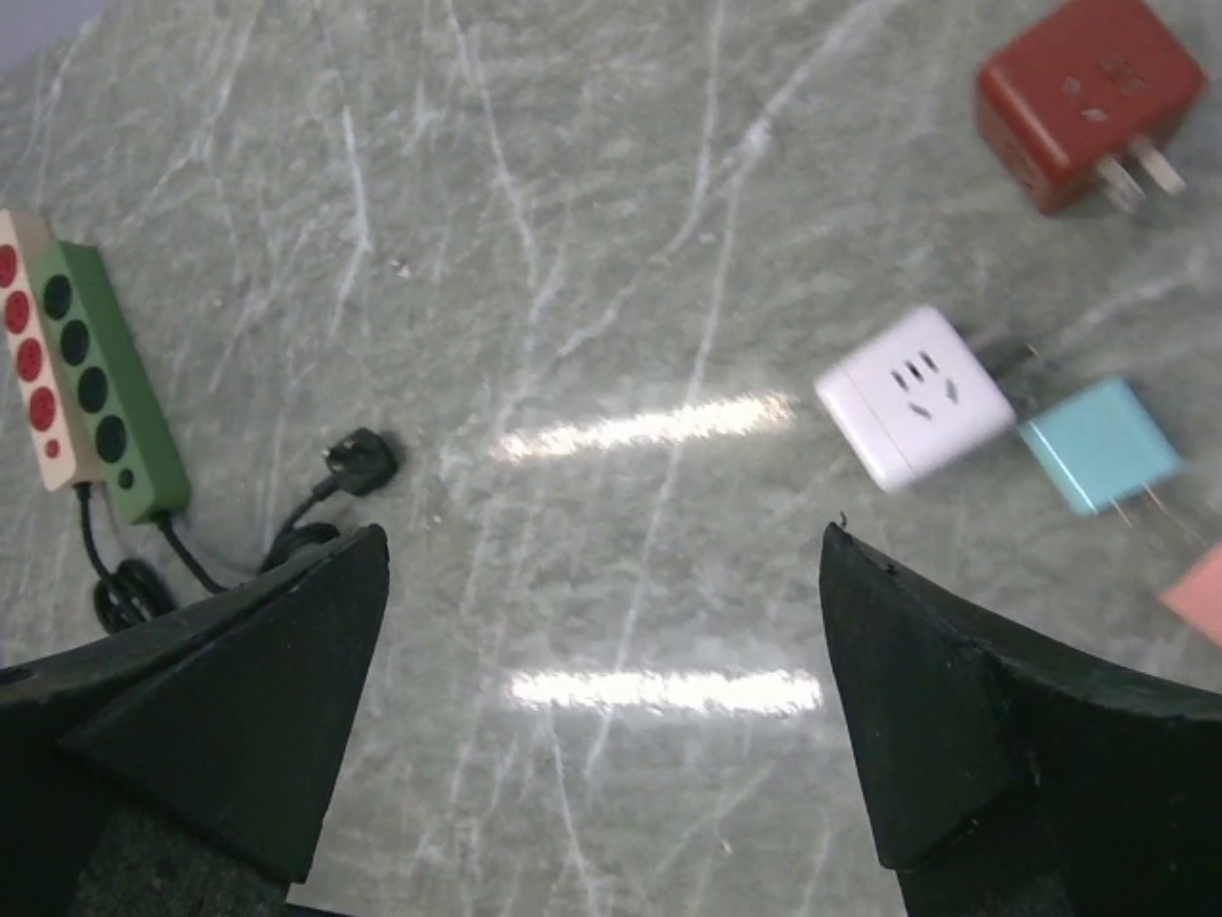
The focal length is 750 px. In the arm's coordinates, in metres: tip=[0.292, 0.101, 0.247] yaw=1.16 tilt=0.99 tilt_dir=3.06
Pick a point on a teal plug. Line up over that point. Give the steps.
Teal plug: pixel (1096, 444)
Where the gripper would land: (838, 509)
Offset right in the image ≈ 0.106 m
Offset up in the image ≈ 0.028 m
Image right, in the arm's axes = (cos(yaw), sin(yaw)) = (cos(1.16), sin(1.16)) = (0.399, 0.917)
Image up, in the arm's axes = (-sin(yaw), cos(yaw)) = (-0.917, 0.399)
Move = offset right × image right + offset up × image up = 0.106 × (0.399, 0.917) + 0.028 × (-0.917, 0.399) = (0.017, 0.108) m
New position = tip + move = (0.292, 0.101) + (0.017, 0.108) = (0.309, 0.209) m
Length of the move = √(0.017² + 0.108²) = 0.109 m
Lined up before moving (within 0.02 m)? 0.109 ≥ 0.02, so no
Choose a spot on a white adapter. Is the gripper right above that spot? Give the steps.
White adapter: pixel (913, 402)
Where the gripper would land: (838, 509)
Offset right in the image ≈ 0.042 m
Offset up in the image ≈ 0.044 m
Image right, in the arm's axes = (cos(yaw), sin(yaw)) = (cos(1.16), sin(1.16)) = (0.399, 0.917)
Image up, in the arm's axes = (-sin(yaw), cos(yaw)) = (-0.917, 0.399)
Move = offset right × image right + offset up × image up = 0.042 × (0.399, 0.917) + 0.044 × (-0.917, 0.399) = (-0.024, 0.056) m
New position = tip + move = (0.292, 0.101) + (-0.024, 0.056) = (0.268, 0.157) m
Length of the move = √((-0.024)² + 0.056²) = 0.061 m
Lined up (within 0.02 m)? 0.061 ≥ 0.02, so no
